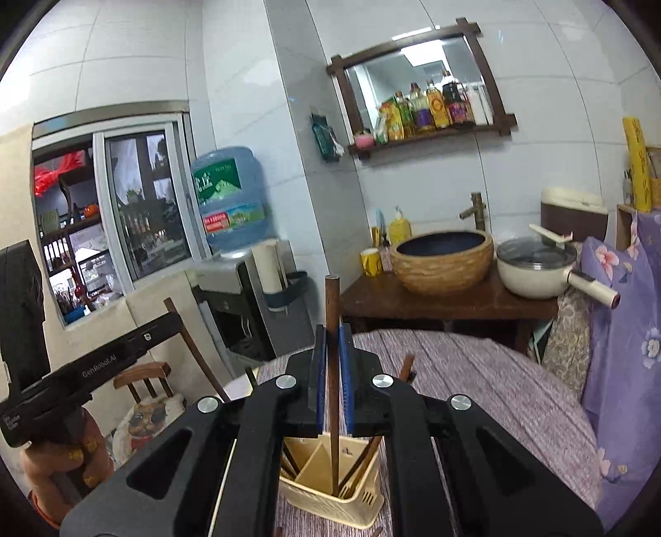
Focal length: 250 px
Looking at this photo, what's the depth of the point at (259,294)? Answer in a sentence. It's about 87 centimeters away.
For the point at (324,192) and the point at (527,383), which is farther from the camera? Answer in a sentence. The point at (324,192) is farther.
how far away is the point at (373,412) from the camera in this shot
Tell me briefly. 7 centimeters, roughly.
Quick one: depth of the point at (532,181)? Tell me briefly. Roughly 75 centimeters from the viewpoint.
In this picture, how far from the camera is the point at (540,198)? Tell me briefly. 75 centimeters, roughly.
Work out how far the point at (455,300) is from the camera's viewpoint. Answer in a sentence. It's about 71 centimeters away.
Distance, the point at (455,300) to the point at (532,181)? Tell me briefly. About 64 centimeters apart.
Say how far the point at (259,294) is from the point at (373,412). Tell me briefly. About 85 centimeters, straight-line.
